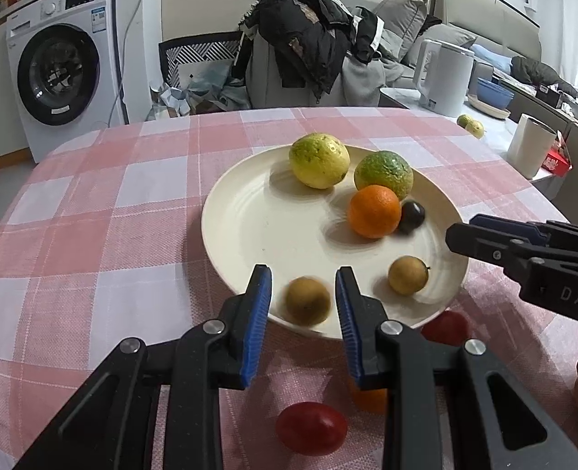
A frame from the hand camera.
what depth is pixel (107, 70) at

Approximately 90 cm.

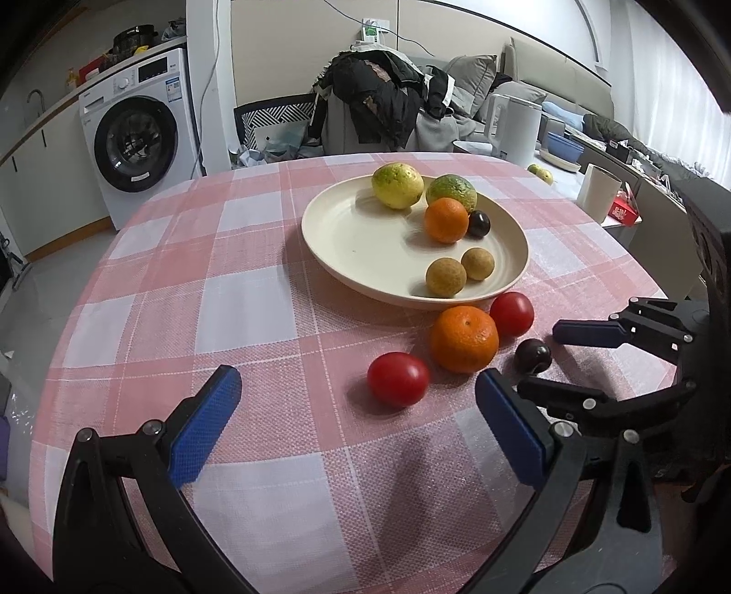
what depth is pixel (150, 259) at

Approximately 24 cm.

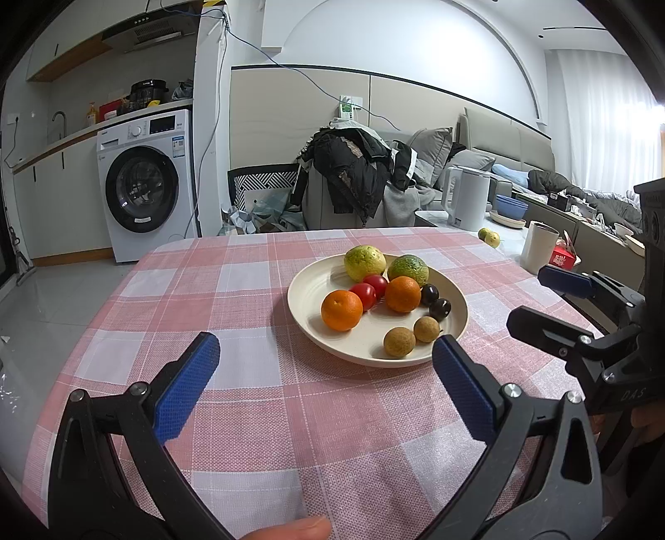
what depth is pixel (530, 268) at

Approximately 56 cm.

